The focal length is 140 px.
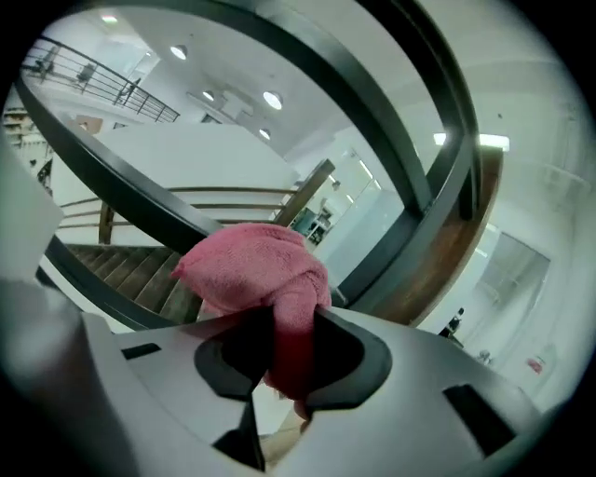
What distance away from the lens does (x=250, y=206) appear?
1.533 metres

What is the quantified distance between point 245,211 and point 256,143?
0.768 m

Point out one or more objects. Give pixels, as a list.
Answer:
- rails (372, 92)
- cloth (257, 265)

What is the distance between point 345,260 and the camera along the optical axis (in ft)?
10.098

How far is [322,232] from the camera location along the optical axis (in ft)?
17.417

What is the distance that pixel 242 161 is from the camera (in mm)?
1369

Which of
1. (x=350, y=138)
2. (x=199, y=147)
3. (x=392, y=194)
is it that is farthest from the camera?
(x=392, y=194)

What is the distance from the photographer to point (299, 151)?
441.9 cm

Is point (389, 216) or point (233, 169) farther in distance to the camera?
point (389, 216)

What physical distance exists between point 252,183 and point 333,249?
2582 millimetres

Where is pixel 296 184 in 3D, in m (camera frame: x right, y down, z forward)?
(0.006, -0.632, 1.691)

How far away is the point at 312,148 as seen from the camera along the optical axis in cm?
359.2

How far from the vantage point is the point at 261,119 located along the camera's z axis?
5.085m

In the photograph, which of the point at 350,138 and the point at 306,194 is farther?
the point at 350,138

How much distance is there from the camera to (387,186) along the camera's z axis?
3.020 meters

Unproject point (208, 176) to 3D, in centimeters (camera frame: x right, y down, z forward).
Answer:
(-94.9, -64.1, 131.6)

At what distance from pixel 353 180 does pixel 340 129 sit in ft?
3.903

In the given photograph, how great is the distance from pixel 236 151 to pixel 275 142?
19.312 feet
